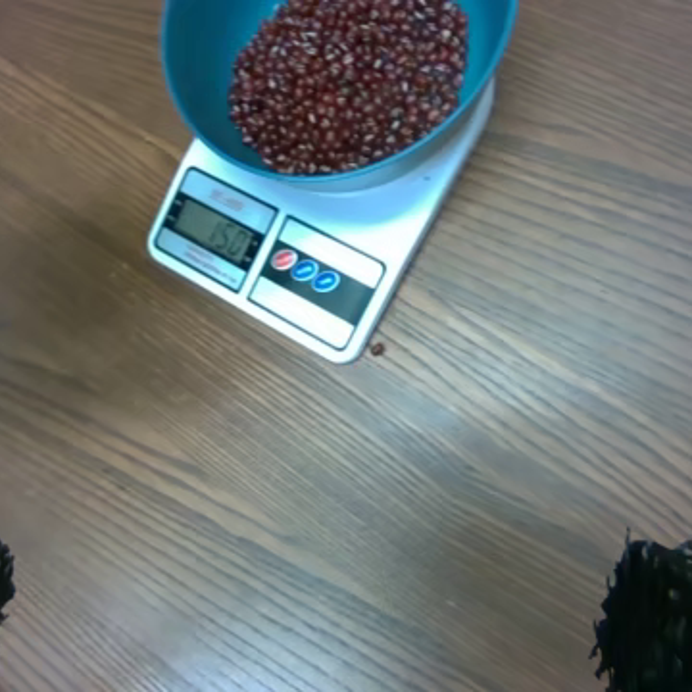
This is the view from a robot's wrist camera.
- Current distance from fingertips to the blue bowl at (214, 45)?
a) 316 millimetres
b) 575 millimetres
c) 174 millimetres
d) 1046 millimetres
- a
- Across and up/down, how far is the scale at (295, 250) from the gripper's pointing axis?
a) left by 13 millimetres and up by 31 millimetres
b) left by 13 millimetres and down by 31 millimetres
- b
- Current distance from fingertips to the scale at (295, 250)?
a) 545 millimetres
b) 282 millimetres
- b
